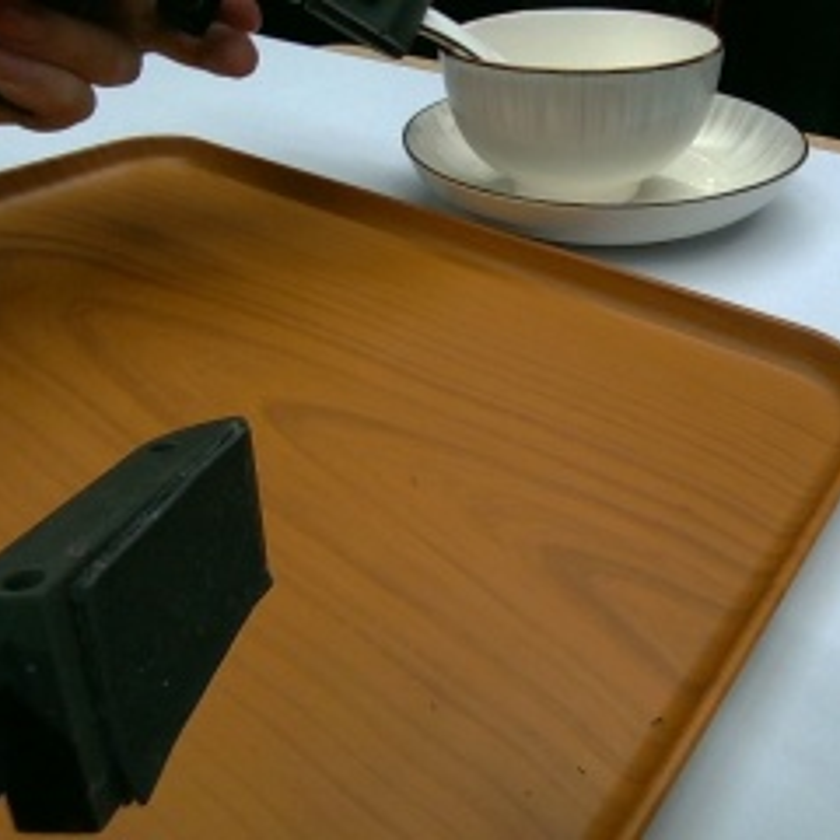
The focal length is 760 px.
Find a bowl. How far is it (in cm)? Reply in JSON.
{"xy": [579, 113], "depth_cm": 27.7}
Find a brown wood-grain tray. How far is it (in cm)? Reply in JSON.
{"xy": [565, 446], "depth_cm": 21.1}
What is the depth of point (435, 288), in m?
0.281
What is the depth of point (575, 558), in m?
0.179
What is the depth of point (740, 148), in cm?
35.7
